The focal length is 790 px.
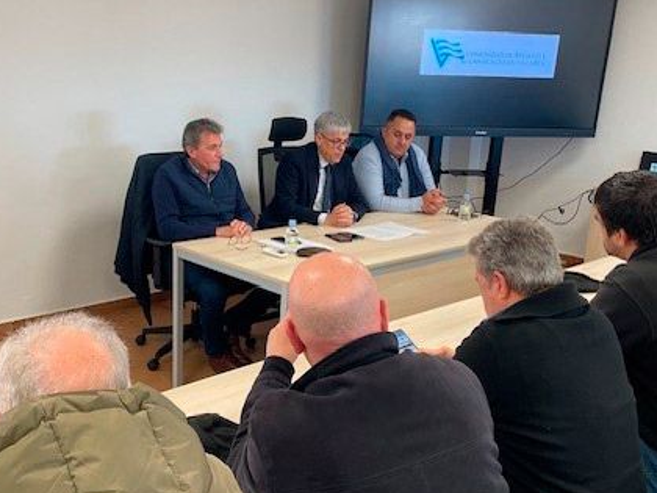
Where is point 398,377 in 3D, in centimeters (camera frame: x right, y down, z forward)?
(11, 22, 131)

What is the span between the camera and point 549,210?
6166mm

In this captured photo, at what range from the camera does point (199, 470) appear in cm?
95

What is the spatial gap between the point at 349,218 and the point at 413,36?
193 centimetres

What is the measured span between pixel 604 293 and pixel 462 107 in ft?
11.7

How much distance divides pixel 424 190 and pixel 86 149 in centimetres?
193

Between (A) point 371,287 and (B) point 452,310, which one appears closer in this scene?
(A) point 371,287

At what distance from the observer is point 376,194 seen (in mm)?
4277

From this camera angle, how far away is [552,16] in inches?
212

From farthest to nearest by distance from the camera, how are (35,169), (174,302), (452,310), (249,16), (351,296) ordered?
(249,16)
(35,169)
(174,302)
(452,310)
(351,296)

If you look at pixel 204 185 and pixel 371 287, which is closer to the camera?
pixel 371 287

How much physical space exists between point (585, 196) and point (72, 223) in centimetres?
374

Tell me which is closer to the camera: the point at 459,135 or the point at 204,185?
the point at 204,185

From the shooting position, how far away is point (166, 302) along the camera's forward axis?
4737 millimetres

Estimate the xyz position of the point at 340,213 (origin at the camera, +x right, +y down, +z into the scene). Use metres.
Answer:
(0.05, -0.16, 3.77)

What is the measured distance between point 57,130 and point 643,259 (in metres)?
3.05

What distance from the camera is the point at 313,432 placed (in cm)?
127

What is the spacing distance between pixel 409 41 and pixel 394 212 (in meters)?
1.50

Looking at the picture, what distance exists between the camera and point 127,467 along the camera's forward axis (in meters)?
0.88

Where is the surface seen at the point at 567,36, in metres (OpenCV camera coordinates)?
(1.60, -1.41, 5.44)

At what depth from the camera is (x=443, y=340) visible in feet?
7.91

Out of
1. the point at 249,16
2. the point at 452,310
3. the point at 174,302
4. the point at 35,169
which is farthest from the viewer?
the point at 249,16

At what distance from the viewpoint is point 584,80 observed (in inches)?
219
